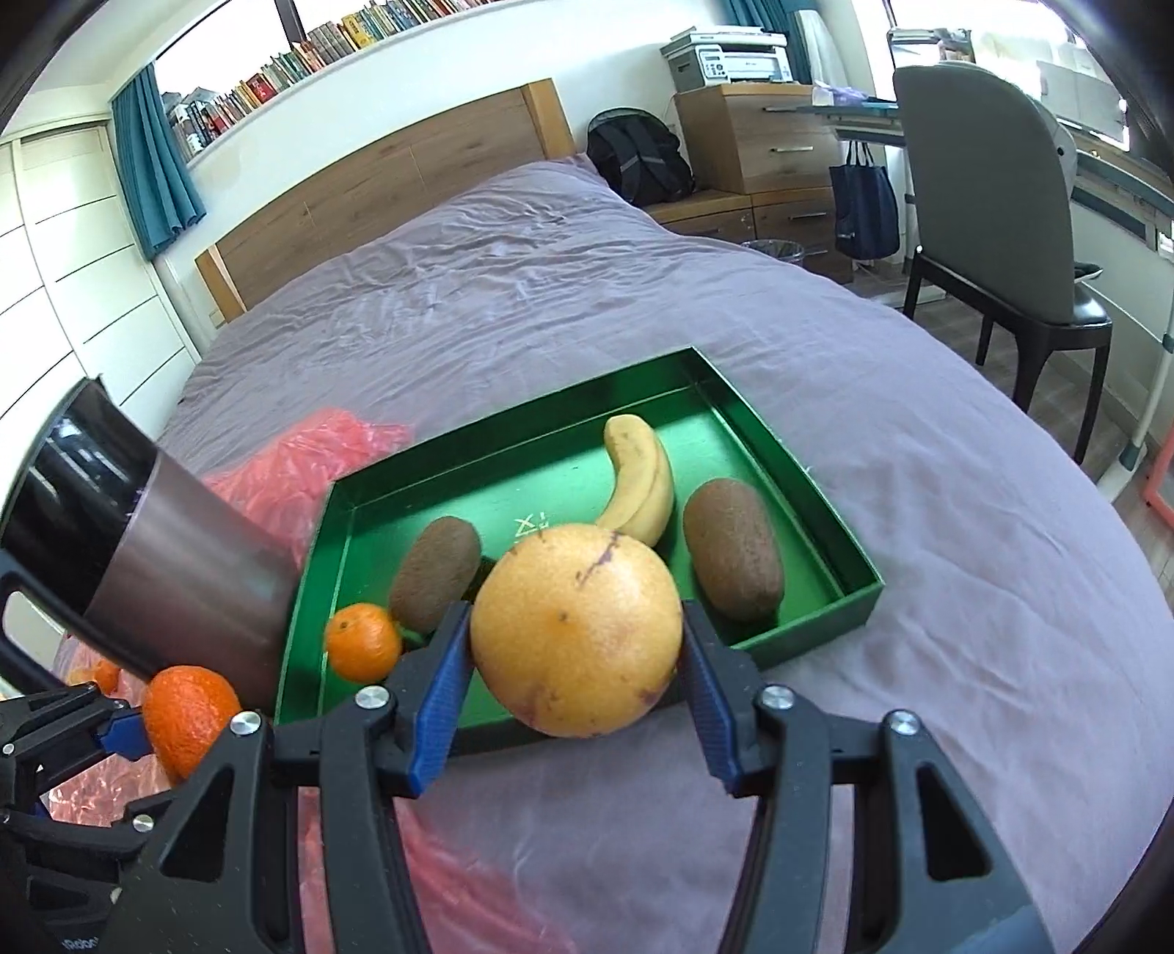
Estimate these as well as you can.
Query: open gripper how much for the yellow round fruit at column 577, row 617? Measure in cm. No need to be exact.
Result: 5 cm
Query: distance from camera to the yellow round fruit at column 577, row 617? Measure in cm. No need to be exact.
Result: 9 cm
